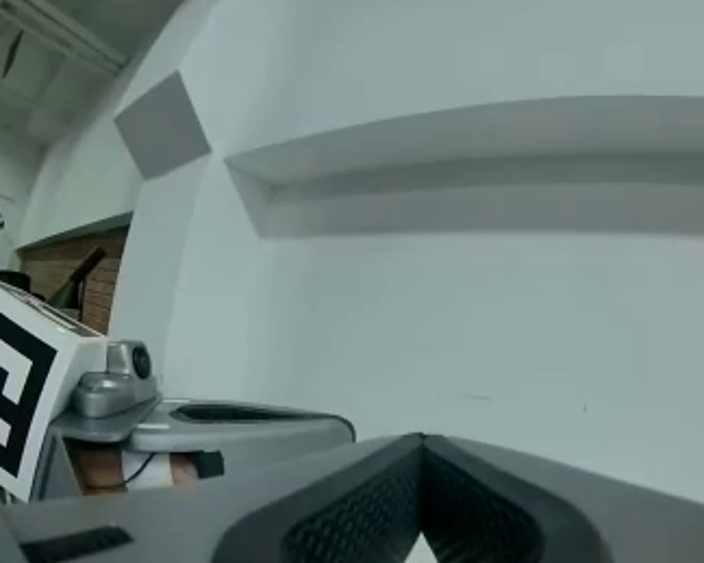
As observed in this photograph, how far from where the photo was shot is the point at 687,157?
35.2 cm

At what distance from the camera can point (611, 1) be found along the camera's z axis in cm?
33.0

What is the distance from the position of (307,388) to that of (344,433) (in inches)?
22.12

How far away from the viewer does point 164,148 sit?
82.6 centimetres

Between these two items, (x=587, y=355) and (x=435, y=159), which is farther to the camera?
(x=435, y=159)

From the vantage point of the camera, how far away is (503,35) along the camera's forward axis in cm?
42.8

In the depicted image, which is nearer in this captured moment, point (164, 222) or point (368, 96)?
point (368, 96)

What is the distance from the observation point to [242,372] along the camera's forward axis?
81.1 cm

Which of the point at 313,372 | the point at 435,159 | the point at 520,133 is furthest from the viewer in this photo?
the point at 313,372

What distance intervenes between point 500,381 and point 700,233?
419 millimetres

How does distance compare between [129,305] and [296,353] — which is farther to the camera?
[129,305]

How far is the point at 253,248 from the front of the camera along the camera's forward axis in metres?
0.846

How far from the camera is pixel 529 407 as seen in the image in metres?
0.445

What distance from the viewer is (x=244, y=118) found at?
29.86 inches

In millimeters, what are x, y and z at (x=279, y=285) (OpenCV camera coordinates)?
(-173, 10, 795)

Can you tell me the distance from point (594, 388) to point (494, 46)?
22.63 inches

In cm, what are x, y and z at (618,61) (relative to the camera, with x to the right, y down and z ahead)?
(35.9, -32.4, 31.4)

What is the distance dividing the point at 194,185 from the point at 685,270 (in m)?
0.986

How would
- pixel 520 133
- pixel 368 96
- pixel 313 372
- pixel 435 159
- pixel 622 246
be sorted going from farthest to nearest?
pixel 313 372 > pixel 435 159 > pixel 368 96 > pixel 520 133 > pixel 622 246

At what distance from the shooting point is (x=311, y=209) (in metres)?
0.790

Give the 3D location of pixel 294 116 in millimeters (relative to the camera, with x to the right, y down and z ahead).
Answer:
(-128, -336, 649)

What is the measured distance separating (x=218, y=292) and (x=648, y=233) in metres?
0.873

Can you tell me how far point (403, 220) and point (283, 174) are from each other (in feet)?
1.136
